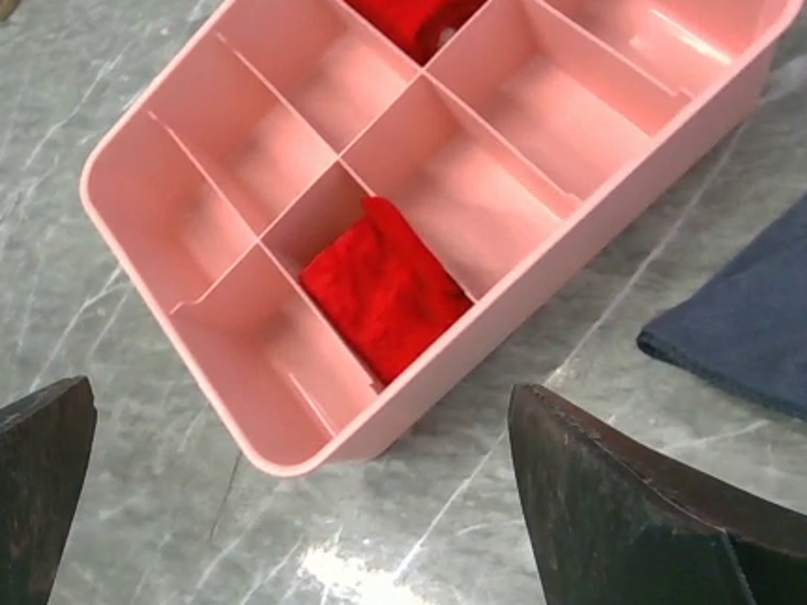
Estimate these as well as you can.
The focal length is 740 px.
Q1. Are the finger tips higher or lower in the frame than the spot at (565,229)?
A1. lower

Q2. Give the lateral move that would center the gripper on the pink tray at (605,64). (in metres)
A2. right: 0.134 m

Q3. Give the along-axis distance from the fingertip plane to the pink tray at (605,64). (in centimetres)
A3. 22.2 cm

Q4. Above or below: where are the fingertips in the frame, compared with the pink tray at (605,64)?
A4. below

